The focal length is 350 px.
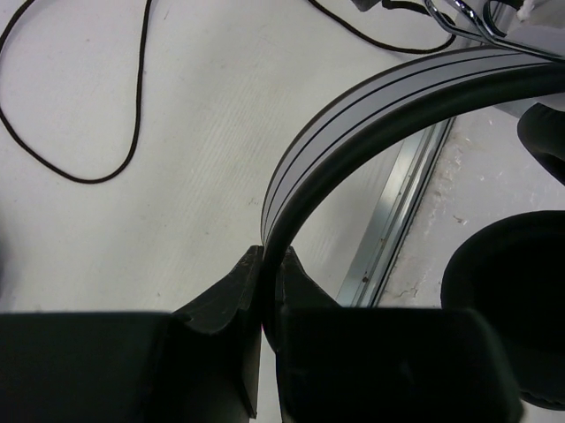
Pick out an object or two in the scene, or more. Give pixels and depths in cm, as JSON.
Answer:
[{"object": "striped headband", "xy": [370, 105], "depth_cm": 10.2}]

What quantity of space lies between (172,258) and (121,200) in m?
0.075

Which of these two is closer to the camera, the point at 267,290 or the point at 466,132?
the point at 267,290

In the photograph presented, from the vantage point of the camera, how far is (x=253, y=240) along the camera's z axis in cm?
34.2

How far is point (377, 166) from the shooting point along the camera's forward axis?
1.151 ft

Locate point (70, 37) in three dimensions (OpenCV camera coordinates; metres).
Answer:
(-0.211, -0.173, 0.342)

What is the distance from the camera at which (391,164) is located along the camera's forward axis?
1.153ft

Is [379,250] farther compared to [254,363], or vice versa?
[379,250]

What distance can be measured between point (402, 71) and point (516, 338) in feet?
0.435

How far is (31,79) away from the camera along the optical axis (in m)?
0.338

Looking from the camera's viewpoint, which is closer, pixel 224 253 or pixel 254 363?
pixel 254 363

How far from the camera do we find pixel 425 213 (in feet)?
1.135

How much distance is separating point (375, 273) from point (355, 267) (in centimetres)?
2.2

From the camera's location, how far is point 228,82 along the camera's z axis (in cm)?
34.7

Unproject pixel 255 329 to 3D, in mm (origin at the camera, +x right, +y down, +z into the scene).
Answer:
(-9, 38, 111)

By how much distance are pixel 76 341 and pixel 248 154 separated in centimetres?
32.0

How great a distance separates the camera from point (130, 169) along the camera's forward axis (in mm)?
339

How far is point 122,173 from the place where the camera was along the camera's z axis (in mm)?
339
